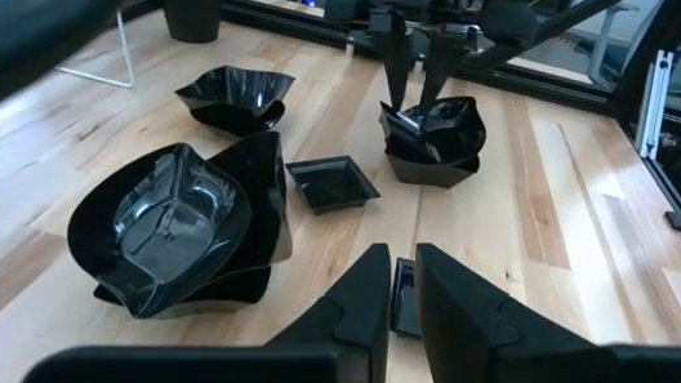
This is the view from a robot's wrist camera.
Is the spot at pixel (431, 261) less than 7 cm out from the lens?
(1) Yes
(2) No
(2)
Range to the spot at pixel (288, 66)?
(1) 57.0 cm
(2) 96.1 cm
(1)
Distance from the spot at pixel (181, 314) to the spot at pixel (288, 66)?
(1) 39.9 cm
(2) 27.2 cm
(1)
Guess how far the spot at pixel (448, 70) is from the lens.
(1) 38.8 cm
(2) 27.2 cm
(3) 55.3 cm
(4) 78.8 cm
(1)
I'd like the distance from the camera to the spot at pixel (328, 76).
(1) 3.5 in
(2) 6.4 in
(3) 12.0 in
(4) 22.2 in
(4)
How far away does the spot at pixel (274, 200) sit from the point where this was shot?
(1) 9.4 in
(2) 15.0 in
(1)
